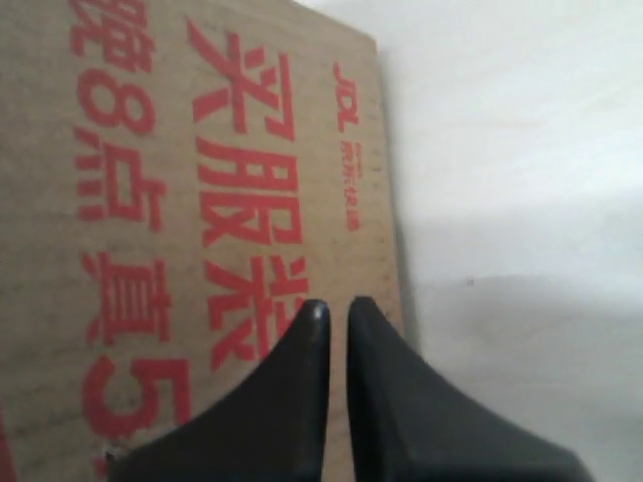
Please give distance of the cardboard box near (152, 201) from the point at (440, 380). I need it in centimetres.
The distance from the cardboard box near (152, 201) to the point at (440, 380) is 8.5 cm.
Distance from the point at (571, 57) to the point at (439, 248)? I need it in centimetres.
A string stretched from the point at (439, 248) to the point at (571, 57) would measure 7.4 cm.
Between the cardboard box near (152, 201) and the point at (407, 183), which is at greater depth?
Of the pair the cardboard box near (152, 201) and the point at (407, 183), the one farther out is the point at (407, 183).
